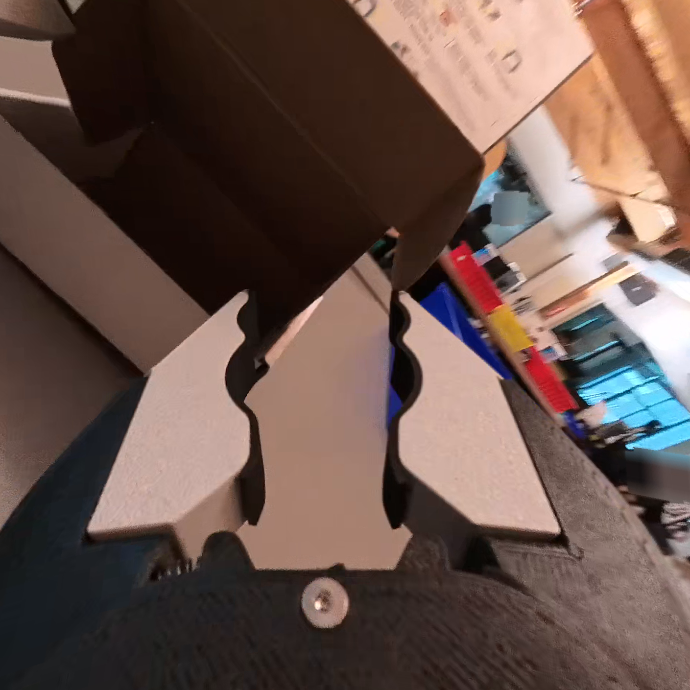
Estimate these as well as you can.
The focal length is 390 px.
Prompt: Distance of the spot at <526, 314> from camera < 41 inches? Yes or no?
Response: no

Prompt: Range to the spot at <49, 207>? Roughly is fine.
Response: approx. 6 inches

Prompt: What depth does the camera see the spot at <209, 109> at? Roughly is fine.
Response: approx. 7 inches

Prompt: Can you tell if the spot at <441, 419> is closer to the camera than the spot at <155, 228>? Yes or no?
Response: yes

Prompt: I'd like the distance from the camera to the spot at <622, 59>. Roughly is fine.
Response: approx. 174 inches

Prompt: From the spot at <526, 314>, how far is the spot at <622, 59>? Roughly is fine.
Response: approx. 160 inches

